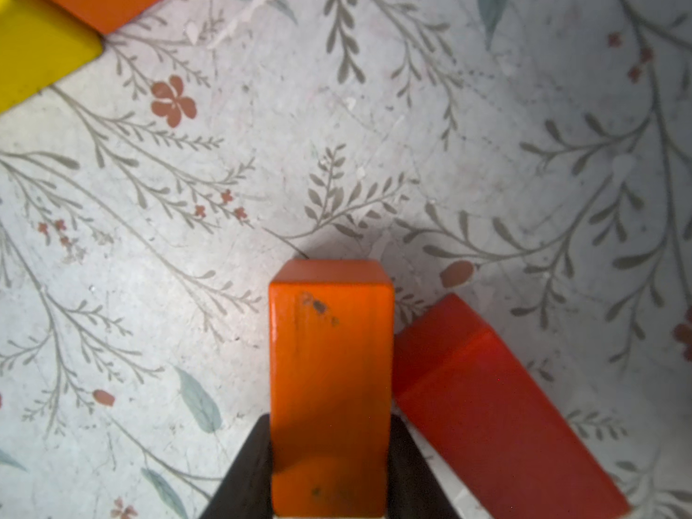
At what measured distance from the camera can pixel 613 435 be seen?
11.2cm

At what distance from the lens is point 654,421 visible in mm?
111

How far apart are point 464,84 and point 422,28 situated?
0.02m

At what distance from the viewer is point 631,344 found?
0.349 ft

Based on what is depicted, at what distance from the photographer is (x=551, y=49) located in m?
0.09

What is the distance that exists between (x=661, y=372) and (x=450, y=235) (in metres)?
0.08

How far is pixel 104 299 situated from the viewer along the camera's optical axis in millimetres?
105

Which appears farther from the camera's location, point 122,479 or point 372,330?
point 122,479

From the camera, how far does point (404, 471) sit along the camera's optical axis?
0.07m

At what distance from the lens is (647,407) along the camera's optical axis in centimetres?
11.0

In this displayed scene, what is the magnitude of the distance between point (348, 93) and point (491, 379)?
8.3 centimetres

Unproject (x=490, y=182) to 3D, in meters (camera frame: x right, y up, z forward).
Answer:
(0.044, 0.022, 0.098)

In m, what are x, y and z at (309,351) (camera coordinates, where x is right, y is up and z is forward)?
(-0.009, -0.021, 0.076)

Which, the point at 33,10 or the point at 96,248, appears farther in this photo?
the point at 96,248

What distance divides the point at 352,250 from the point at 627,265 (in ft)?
0.28

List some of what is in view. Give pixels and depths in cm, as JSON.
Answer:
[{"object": "orange brick", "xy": [331, 383], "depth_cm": 7.8}]

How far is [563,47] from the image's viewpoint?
92mm
